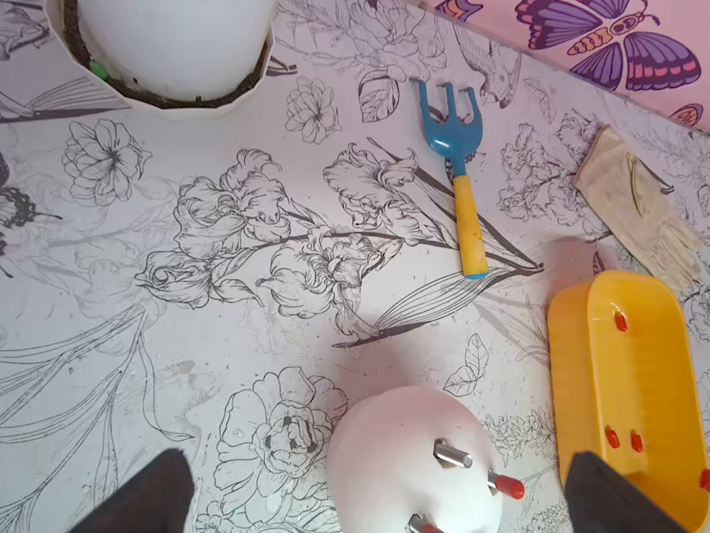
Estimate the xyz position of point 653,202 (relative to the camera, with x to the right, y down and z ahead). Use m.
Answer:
(0.446, -0.090, 0.541)

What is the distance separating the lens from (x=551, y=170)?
483mm

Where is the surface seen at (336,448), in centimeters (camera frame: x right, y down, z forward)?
(-1.2, 12.1, 28.0)

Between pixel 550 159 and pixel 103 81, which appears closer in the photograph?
pixel 103 81

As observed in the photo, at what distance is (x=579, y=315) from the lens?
377 mm

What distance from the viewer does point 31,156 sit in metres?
0.285

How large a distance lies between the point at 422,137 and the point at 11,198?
1.139 feet

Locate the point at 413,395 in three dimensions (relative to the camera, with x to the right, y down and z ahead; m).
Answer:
(0.042, 0.084, 0.271)

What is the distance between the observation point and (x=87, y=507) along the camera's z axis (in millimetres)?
262

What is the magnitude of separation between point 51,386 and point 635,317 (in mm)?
583

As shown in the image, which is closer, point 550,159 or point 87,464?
point 87,464

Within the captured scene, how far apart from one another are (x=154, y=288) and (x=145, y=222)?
0.158 feet

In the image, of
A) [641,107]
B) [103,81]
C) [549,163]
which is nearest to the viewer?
[103,81]

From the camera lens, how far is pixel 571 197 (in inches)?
19.24

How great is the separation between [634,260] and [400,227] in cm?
36.9

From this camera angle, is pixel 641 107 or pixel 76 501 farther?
pixel 641 107

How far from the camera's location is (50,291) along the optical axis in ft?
0.902

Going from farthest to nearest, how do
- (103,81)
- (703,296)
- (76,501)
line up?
1. (703,296)
2. (103,81)
3. (76,501)

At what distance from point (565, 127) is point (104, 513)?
59.4 centimetres

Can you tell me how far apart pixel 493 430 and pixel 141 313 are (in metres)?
0.327

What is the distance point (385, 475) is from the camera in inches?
9.28

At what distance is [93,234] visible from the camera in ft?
0.950

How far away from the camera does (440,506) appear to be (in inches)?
8.78
